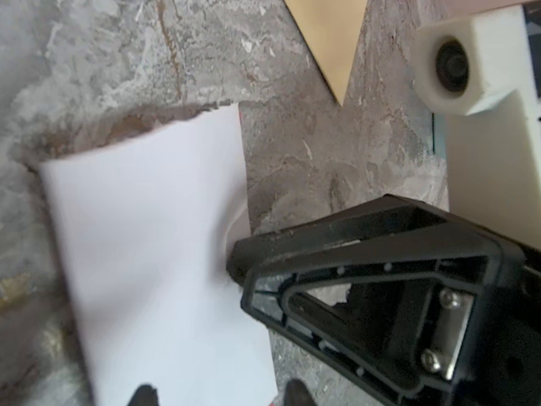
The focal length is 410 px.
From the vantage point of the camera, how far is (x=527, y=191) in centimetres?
15.4

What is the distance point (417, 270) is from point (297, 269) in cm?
3.9

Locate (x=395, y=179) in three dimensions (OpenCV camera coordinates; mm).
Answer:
(99, -19, 349)

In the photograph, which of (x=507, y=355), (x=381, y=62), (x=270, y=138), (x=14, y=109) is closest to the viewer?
(x=14, y=109)

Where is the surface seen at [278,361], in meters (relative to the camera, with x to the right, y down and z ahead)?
(0.002, 0.068, 0.199)

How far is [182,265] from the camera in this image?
13.6 cm

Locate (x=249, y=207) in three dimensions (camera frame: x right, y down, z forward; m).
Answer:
(-0.010, 0.001, 0.170)

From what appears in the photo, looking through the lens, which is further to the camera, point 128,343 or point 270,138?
point 270,138

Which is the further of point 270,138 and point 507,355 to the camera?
point 270,138

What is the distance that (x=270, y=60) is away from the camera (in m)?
0.176

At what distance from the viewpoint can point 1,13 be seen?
0.081 m

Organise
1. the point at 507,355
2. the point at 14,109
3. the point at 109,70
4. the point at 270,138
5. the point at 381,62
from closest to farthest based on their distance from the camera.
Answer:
the point at 14,109, the point at 109,70, the point at 507,355, the point at 270,138, the point at 381,62

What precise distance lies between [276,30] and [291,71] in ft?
0.068

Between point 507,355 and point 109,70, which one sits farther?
point 507,355

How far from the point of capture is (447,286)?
148 millimetres

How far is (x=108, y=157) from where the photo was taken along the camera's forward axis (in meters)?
0.107

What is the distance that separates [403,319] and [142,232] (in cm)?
9.6

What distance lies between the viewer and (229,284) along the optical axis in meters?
0.160

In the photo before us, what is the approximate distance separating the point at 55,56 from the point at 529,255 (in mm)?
164

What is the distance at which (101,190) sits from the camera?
106 millimetres

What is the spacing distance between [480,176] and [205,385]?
126 millimetres

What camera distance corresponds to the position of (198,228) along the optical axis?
142 mm

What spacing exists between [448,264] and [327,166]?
9.7 cm
